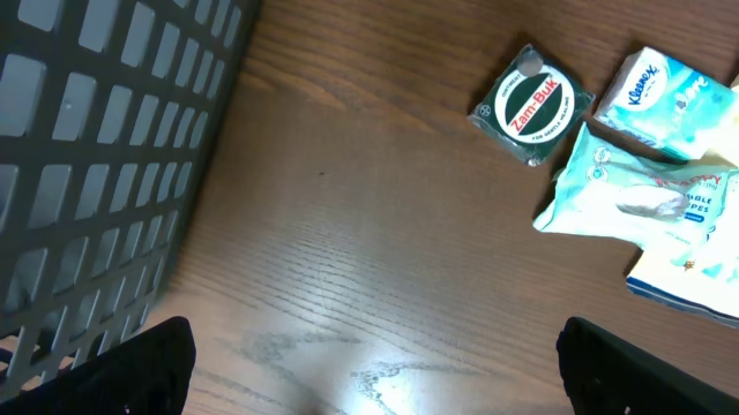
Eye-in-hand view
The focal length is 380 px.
Prompt: Please give distance of the spot at pixel (83, 232) from the spot at pixel (398, 244). Report lengths in cm.
Response: 20.5 centimeters

Prompt: the depth at the spot at pixel (674, 164) (cm)?
Response: 27.2 centimeters

Prompt: Which one is closer up, the spot at pixel (83, 232) or the spot at pixel (373, 145)?
Response: the spot at pixel (83, 232)

Prompt: How far is it from the spot at pixel (321, 58) over to the spot at pixel (516, 283) (cm)?
Response: 23.8 centimeters

Prompt: Please report the distance between the lens and the spot at pixel (516, 283). Report lengths in cm.
Response: 30.2 centimeters

Prompt: In this picture, how far from the camera is the spot at pixel (398, 244) (cm)?
Response: 30.5 centimeters

Prompt: What depth would a depth sensor at the camera report for the spot at pixel (321, 58) (cm)?
Response: 29.5 centimeters

